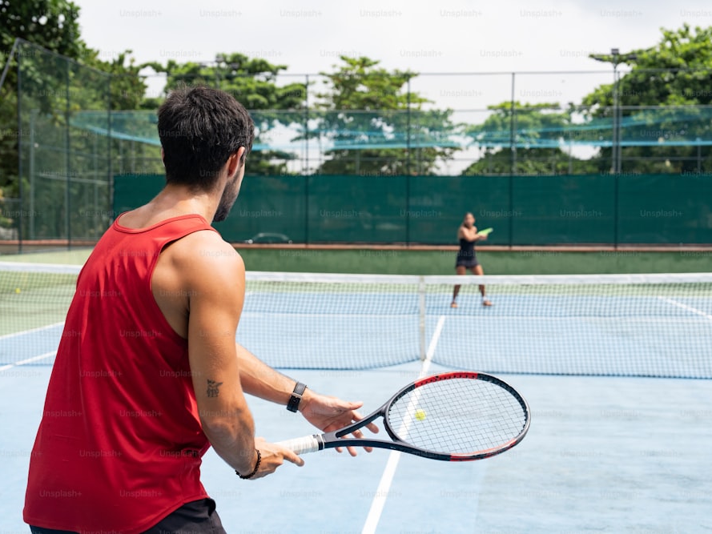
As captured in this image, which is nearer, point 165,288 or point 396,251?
point 165,288

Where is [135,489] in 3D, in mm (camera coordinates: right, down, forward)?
(-416, 420, 1486)

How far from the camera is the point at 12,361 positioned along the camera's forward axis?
7692 millimetres

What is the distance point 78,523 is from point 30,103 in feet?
49.3

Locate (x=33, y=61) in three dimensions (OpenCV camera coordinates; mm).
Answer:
(-6109, -3897, 14857)

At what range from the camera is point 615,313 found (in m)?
12.0

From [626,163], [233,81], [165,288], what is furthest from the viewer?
[233,81]

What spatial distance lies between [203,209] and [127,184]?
16870 mm

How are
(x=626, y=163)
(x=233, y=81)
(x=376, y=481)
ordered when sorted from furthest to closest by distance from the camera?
(x=233, y=81)
(x=626, y=163)
(x=376, y=481)

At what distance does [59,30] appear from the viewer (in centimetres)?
1636

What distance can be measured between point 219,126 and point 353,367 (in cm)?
622

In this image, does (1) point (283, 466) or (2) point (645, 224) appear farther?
(2) point (645, 224)

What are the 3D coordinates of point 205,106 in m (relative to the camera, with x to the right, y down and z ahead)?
(-0.30, -0.32, 1.56)

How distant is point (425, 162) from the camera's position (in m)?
16.7

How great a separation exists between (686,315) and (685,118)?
6.76m

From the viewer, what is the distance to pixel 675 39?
36405mm

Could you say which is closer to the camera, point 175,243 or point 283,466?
point 175,243

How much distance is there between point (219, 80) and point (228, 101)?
2652cm

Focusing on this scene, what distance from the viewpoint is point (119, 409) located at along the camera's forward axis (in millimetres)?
1484

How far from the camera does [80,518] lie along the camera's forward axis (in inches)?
58.5

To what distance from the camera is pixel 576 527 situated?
3.64 meters

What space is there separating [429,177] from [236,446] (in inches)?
595

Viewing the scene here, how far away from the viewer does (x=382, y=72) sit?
37561mm
